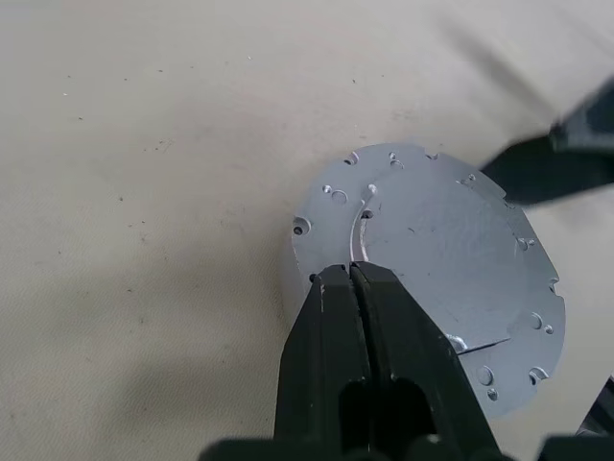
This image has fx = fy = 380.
Comparing the spot at (237, 161) and the motor housing at (296, 273), the smaller distance from the camera belongs to the motor housing at (296, 273).
The spot at (161, 66) is at a depth of 157 mm.
From the lens, the spot at (314, 132) is about 167 mm away.
The range from the camera to the spot at (427, 86) is 198 mm.
Measured from the camera, the spot at (520, 98) is 214 mm away.
The camera sees the spot at (342, 269) at a depth of 105 mm.
The vector from the motor housing at (296, 273) to the spot at (314, 132) has a length of 79 mm.
